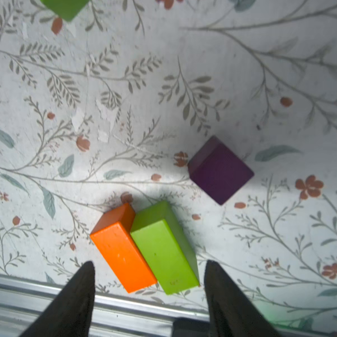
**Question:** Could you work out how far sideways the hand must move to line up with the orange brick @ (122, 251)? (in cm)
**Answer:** left by 2.5 cm

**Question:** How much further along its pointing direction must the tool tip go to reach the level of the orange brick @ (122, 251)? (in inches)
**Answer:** 1.6 in

